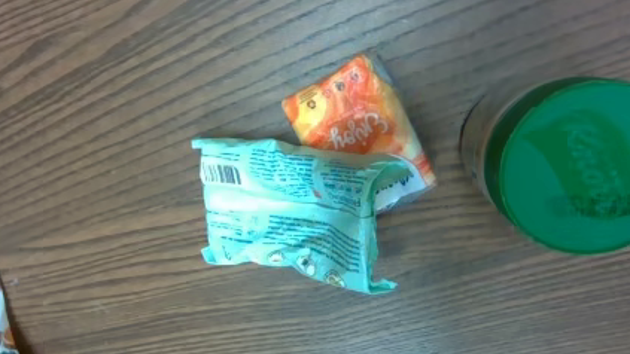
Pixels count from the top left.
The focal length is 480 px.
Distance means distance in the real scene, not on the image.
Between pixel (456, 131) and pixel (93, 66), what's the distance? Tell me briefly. That's roughly 8.5 inches.
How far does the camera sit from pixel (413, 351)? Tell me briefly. Pixel (413, 351) sits about 11.7 inches away.
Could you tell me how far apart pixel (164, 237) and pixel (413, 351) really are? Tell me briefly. Roughly 6.8 inches.
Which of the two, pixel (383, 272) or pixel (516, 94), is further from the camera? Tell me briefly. That would be pixel (383, 272).
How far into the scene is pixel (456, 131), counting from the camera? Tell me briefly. About 10.6 inches.
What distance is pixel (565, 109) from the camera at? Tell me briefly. Depth: 7.2 inches.
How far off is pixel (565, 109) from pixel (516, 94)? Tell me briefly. Straight line: 1.4 inches.
